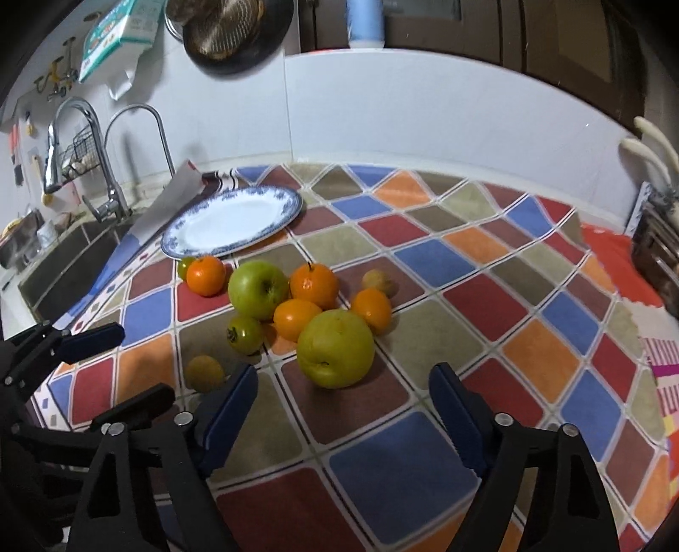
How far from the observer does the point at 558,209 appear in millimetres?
328

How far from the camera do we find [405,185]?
0.383 metres

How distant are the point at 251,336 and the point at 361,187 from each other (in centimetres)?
31.9

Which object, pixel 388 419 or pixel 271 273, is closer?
pixel 388 419

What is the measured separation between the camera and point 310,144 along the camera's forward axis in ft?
1.343

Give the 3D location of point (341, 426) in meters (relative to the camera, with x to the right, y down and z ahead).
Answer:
(-0.001, 0.085, 0.150)

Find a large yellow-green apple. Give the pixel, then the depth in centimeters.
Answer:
[335,348], 14.4 centimeters

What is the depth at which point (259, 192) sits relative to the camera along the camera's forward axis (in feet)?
1.353

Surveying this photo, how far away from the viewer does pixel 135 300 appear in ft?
0.787

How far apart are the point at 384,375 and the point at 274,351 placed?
0.278 ft

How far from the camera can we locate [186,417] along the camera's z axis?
0.068 metres

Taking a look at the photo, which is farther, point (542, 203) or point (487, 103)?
point (542, 203)

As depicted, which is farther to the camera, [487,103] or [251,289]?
[487,103]

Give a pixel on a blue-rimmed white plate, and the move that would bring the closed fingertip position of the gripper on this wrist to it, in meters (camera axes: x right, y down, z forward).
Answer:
(238, 221), offset (-0.156, -0.141, 0.225)

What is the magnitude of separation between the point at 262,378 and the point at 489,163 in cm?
45.0

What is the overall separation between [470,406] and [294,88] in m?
0.480

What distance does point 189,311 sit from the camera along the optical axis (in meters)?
0.227

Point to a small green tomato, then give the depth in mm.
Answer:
(245, 334), 178 mm

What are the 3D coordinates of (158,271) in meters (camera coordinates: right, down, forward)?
(-0.242, -0.027, 0.279)

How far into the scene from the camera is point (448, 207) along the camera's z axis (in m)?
0.367
